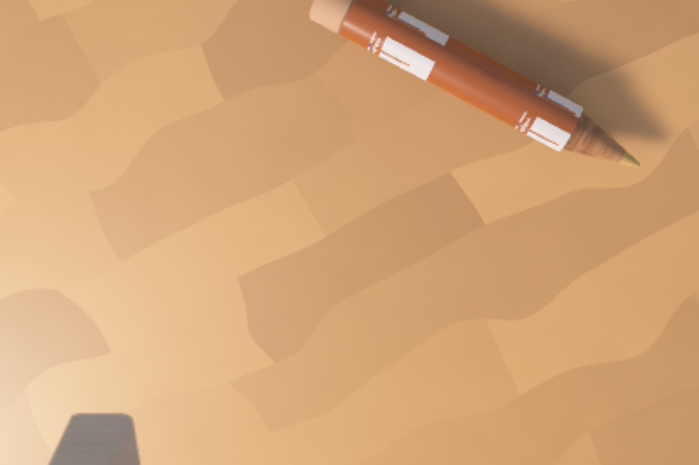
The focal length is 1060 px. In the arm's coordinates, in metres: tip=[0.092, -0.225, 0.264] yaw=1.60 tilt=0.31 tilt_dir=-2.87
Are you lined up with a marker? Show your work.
Marker: pixel (462, 72)
Where the gripper would land: (505, 120)
Gap right in the image ≈ -0.015 m
Gap up in the image ≈ 0.020 m
Image right, in the arm's axes = (cos(yaw), sin(yaw)) = (cos(1.60), sin(1.60)) = (-0.029, 1.000)
Image up, in the arm's axes = (-sin(yaw), cos(yaw)) = (-1.000, -0.029)
Move = gap right × image right + gap up × image up = -0.015 × (-0.029, 1.000) + 0.020 × (-1.000, -0.029) = (-0.020, -0.016) m
New position = tip + move = (0.092, -0.225) + (-0.020, -0.016) = (0.072, -0.241) m
Length of the move = √((-0.020)² + (-0.016)²) = 0.026 m
Lined up (within 0.02 m)? 0.026 ≥ 0.02, so no
